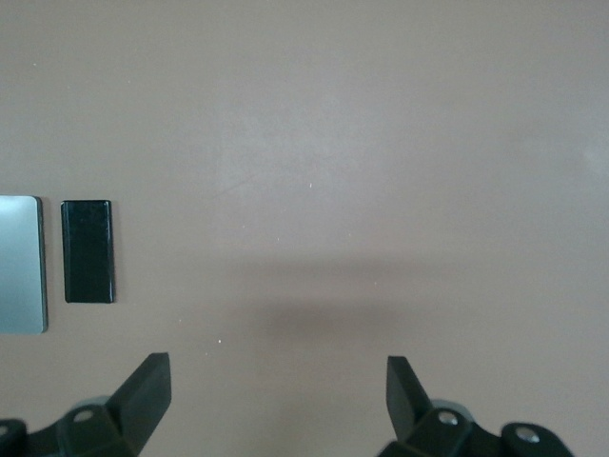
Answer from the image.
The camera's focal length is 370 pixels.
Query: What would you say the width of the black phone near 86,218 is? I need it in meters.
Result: 0.075 m
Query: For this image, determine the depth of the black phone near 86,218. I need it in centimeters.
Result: 55.0 cm
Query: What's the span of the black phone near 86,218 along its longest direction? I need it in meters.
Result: 0.156 m
